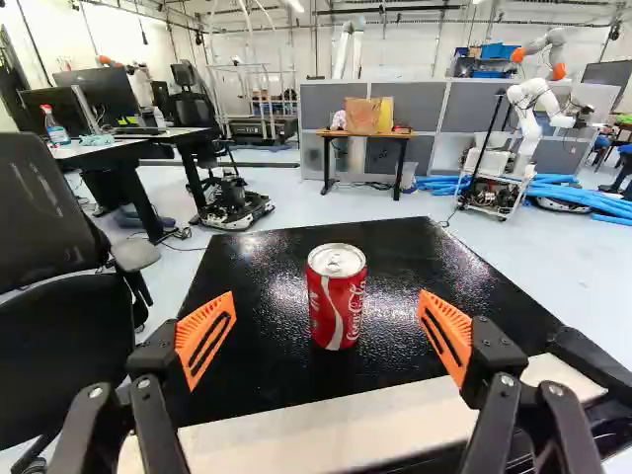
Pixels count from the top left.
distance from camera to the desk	147 centimeters
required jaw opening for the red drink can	5 centimeters
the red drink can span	11 centimeters
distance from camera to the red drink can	21 centimeters
